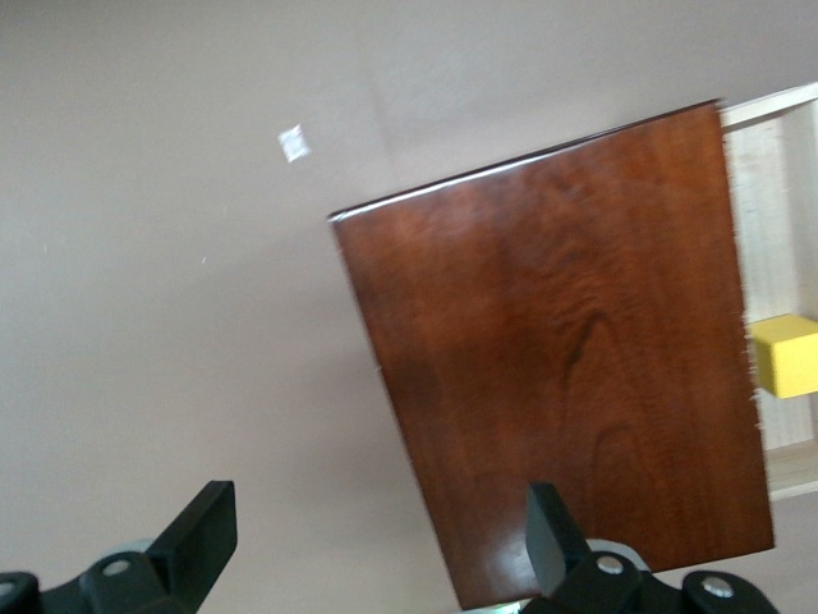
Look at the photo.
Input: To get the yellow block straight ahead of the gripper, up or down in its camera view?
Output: Up.
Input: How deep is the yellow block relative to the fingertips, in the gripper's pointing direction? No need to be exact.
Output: Around 22 cm.
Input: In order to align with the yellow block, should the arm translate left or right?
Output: Right.
